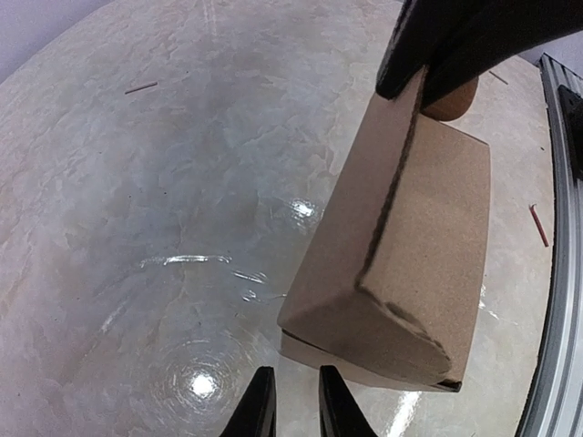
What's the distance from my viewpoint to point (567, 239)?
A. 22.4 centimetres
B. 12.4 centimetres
A
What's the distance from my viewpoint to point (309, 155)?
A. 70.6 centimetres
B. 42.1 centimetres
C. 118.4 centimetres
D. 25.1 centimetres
D
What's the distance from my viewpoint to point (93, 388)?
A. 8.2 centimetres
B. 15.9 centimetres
B
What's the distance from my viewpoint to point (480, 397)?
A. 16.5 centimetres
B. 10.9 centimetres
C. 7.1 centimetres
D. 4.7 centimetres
A
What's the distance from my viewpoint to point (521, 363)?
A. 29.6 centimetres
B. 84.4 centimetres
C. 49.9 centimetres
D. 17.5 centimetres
D
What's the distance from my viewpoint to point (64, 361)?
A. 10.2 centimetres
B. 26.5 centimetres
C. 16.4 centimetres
C
